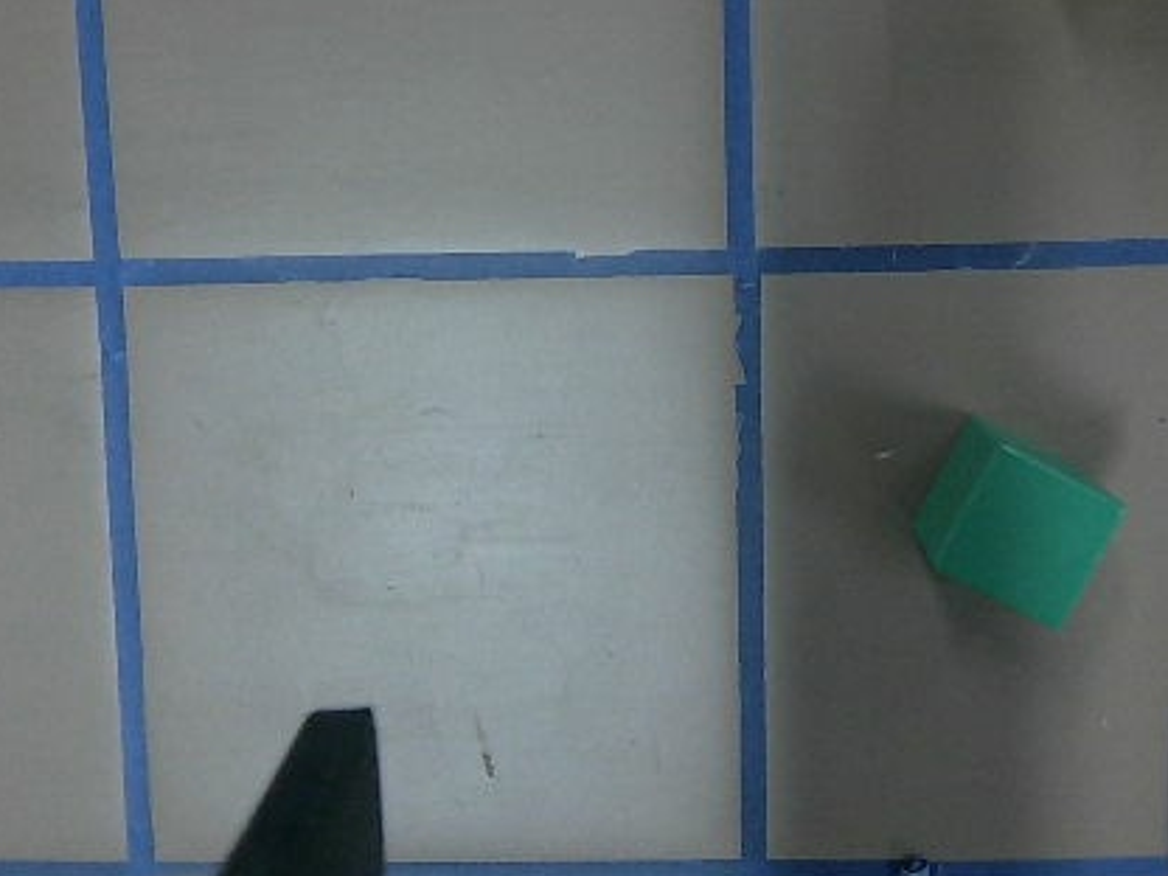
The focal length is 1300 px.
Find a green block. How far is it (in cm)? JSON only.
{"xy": [1014, 526], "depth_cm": 43.3}
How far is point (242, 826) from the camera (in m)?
0.502
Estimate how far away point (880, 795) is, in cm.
49.5
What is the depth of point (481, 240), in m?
0.479
